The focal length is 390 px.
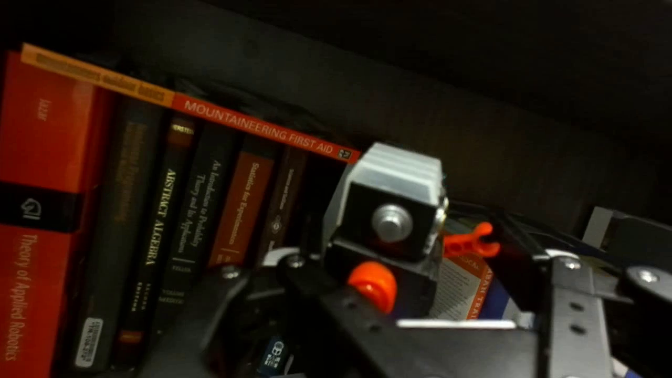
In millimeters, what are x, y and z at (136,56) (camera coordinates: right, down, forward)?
(-232, -154, 446)

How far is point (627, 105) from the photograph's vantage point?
36.7 centimetres

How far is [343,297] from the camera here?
9.4 centimetres

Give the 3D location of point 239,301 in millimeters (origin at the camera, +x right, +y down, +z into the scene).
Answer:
(-25, 29, 101)

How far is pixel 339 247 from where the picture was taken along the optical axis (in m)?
0.124

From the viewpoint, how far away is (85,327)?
1.022 ft

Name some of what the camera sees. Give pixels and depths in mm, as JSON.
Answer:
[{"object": "books", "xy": [202, 205], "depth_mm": 324}]

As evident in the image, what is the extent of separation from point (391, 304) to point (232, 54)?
1.402ft

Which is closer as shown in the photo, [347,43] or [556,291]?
[556,291]

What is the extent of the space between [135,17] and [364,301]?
1.534 ft

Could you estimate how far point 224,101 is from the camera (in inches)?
10.65

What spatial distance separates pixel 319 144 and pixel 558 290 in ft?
0.658

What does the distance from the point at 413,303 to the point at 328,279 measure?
0.104ft

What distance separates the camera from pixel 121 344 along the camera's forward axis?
1.075ft

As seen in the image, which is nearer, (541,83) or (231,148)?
(231,148)

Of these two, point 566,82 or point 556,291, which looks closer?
point 556,291

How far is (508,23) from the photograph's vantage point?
23.5 cm

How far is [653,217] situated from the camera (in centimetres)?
66.0
